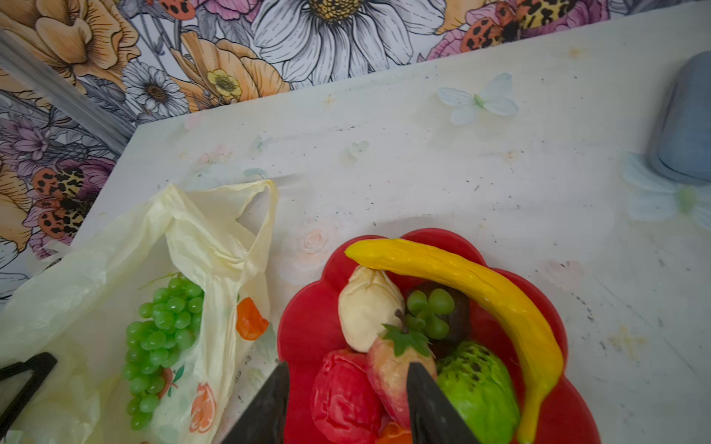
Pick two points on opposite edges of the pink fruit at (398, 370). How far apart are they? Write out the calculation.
True size ≈ 4.1 cm
Edges: (382, 402), (411, 347)
Size in pixels = √((411 − 382)² + (402 − 347)²) = 62 px
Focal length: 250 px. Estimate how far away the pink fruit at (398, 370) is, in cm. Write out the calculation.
Depth = focal length × true size / size in pixels = 250 × 4.1 / 62 = 16.5 cm
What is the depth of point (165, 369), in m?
0.327
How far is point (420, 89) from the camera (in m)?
0.411
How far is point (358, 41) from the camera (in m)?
0.431
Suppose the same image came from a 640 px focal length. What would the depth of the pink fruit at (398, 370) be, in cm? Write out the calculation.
Depth = focal length × true size / size in pixels = 640 × 4.1 / 62 = 42.3 cm
